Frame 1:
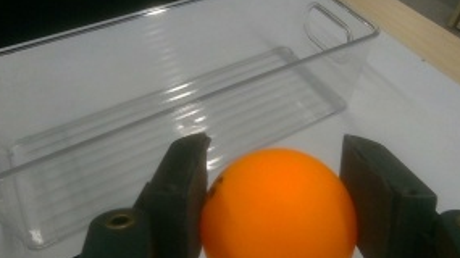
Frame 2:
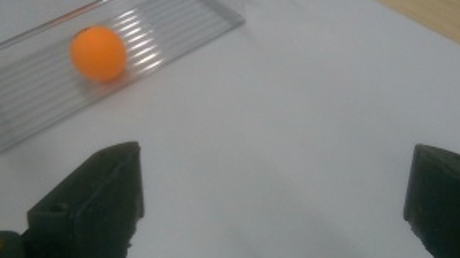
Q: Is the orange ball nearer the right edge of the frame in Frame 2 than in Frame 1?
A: no
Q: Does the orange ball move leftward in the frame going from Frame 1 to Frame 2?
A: yes
